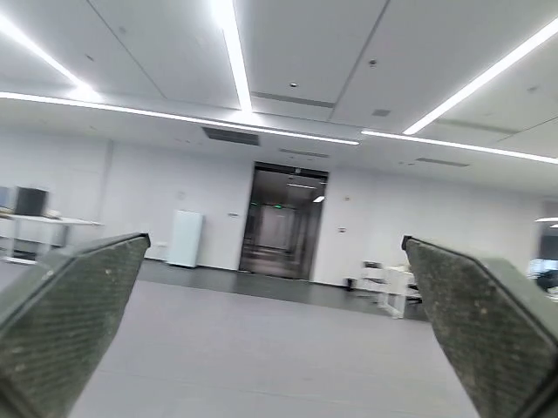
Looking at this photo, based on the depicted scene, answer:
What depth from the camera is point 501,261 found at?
0.237 feet

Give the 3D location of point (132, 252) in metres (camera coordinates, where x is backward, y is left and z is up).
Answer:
(-0.093, 0.051, -0.010)

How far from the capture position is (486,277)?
0.071m

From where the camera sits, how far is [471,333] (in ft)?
0.255

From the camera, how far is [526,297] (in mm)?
67

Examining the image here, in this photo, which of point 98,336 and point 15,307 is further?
point 98,336

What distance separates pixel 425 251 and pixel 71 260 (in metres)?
0.108

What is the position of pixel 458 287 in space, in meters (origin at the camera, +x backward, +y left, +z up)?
(-0.077, -0.052, -0.018)

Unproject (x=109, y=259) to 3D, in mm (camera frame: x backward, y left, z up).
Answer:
(-83, 52, -11)

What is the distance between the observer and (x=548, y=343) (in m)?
0.060

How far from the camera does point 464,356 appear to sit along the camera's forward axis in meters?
0.081

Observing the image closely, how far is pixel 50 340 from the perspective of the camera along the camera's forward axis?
76 mm

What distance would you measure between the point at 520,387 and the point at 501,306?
0.068 ft

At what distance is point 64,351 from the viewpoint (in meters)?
0.081

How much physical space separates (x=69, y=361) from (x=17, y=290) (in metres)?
0.029

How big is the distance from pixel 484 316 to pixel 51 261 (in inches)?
4.87

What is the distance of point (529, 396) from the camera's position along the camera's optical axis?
6.5 cm

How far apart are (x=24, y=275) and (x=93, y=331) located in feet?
0.086

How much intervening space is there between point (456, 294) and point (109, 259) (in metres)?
0.105
